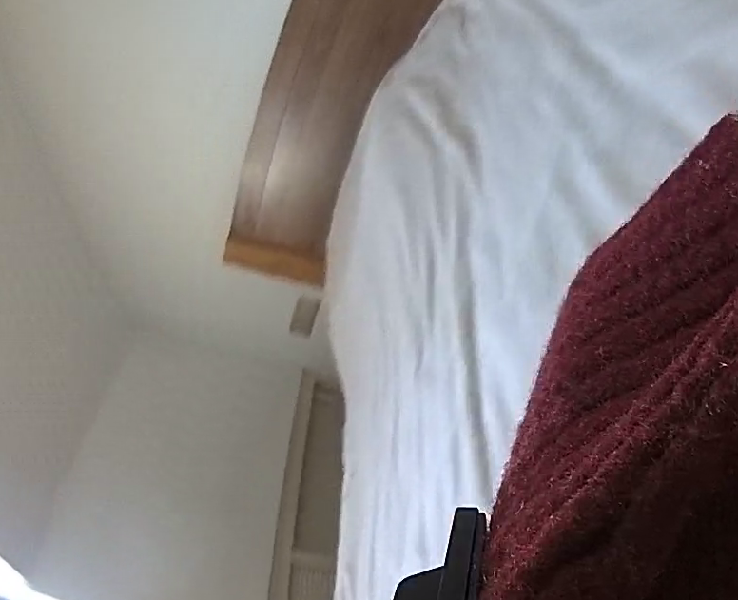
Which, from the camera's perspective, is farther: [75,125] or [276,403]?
[276,403]

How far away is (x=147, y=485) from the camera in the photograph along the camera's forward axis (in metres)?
1.763

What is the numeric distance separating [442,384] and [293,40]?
1.265m

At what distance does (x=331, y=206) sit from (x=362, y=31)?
574mm

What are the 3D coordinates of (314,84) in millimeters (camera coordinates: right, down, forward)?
(-186, -635, 1662)

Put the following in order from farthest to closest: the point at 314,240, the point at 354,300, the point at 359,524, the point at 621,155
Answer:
the point at 314,240 → the point at 354,300 → the point at 359,524 → the point at 621,155

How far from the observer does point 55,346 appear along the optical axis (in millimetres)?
1835

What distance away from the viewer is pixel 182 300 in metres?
2.193

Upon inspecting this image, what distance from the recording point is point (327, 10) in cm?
153.2

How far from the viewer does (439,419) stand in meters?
0.700

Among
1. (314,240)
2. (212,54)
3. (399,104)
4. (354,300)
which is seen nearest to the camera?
(399,104)

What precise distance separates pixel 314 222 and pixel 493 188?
1210 mm

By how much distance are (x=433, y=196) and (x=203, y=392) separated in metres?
1.453

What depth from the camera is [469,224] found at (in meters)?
0.830

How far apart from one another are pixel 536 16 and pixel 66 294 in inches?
71.01

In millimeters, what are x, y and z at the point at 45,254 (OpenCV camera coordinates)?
(-1167, -192, 1866)

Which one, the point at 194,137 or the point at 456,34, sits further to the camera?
the point at 194,137

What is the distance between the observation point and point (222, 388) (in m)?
2.187

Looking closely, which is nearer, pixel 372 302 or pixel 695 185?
pixel 695 185

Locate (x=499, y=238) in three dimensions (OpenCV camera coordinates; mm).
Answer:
(153, -75, 685)

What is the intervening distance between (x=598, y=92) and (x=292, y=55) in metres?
1.294

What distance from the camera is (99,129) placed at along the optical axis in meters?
1.812

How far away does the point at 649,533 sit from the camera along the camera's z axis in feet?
0.218
